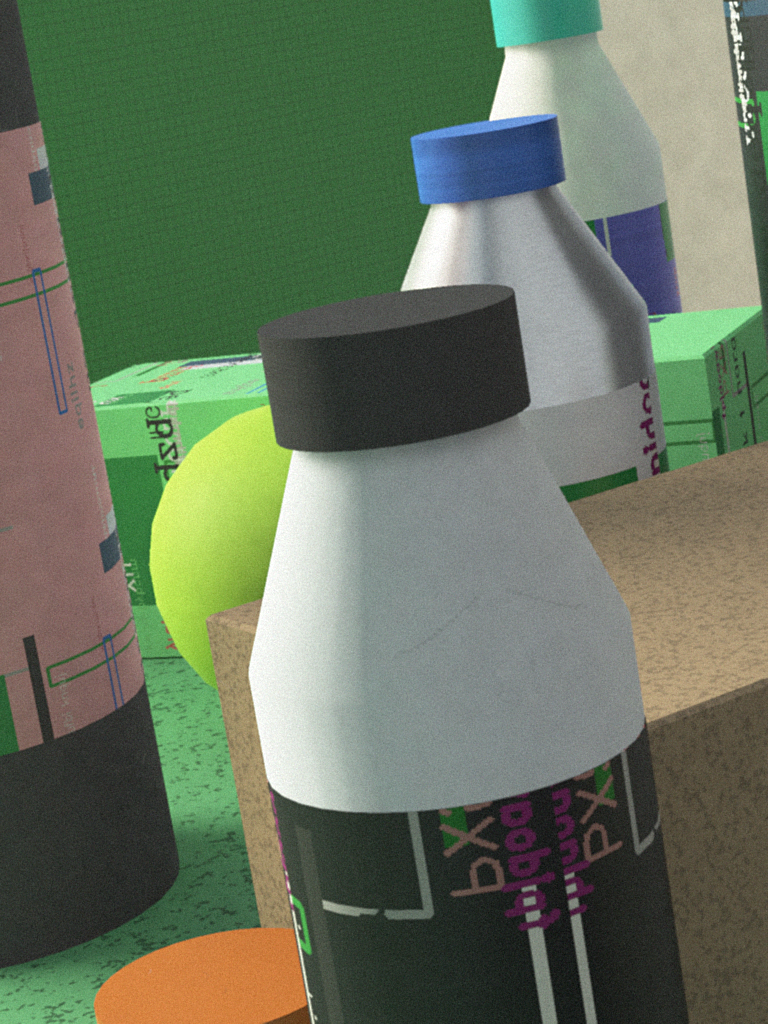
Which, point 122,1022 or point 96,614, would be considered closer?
point 122,1022

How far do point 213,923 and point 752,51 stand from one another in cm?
19.9

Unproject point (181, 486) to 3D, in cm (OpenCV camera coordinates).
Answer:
(-4.6, -0.6, 55.8)

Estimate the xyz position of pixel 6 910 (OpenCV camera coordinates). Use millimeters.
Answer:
(-70, 74, 455)

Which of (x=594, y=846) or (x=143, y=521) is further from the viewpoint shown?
(x=143, y=521)

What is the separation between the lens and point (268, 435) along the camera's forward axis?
551 mm

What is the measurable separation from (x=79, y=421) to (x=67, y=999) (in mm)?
106

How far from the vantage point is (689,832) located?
12.76 inches

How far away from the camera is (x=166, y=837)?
1.589 feet

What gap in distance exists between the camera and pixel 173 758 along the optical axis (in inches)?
22.26

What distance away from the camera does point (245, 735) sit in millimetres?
410

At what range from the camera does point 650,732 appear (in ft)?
1.046

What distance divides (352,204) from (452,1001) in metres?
3.351

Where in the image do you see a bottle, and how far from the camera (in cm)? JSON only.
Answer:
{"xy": [449, 689], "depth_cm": 27.0}

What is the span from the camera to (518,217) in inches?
19.20

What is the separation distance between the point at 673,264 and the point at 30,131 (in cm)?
28.1

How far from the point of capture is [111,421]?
637mm

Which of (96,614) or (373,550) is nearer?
(373,550)
